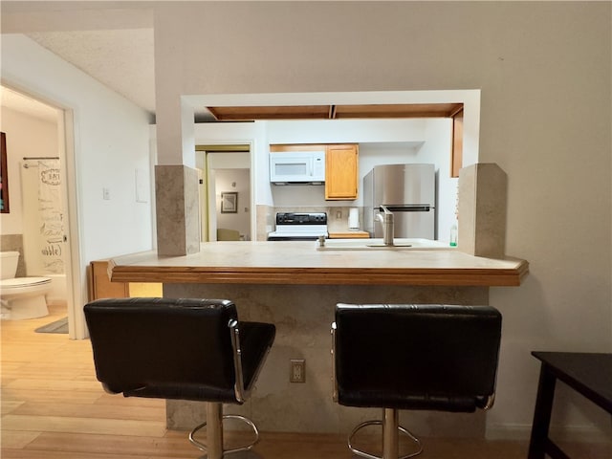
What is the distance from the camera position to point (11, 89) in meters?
2.14

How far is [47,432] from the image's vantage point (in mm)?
1604

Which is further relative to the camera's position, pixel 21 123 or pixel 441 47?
pixel 21 123

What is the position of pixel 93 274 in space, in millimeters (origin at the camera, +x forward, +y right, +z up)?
(2770, -1933, -413)

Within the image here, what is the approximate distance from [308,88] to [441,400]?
4.39 feet

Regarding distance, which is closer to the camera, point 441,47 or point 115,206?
point 441,47

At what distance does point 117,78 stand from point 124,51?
2.08ft

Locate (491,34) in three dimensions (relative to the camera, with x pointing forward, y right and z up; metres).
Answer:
(1.38, 0.84, 0.88)

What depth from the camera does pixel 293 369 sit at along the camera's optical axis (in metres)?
1.53

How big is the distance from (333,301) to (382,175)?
7.53 ft

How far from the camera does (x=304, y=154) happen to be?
13.0 feet

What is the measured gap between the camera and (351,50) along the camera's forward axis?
1.42 meters

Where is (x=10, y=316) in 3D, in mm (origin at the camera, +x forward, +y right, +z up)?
(3188, -3094, -905)

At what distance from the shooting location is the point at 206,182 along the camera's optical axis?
433 cm

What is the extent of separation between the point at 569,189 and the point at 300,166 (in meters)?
2.93

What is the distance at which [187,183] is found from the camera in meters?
1.50

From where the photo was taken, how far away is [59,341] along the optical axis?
2.69 m

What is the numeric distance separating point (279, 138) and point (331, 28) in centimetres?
269

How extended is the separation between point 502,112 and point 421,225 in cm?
209

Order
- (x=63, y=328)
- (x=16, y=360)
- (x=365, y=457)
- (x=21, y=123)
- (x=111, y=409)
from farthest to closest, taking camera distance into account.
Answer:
(x=21, y=123) → (x=63, y=328) → (x=16, y=360) → (x=111, y=409) → (x=365, y=457)

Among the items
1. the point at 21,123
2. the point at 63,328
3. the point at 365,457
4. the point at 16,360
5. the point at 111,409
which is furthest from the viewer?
the point at 21,123

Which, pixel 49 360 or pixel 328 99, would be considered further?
pixel 49 360

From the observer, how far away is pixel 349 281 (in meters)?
1.12
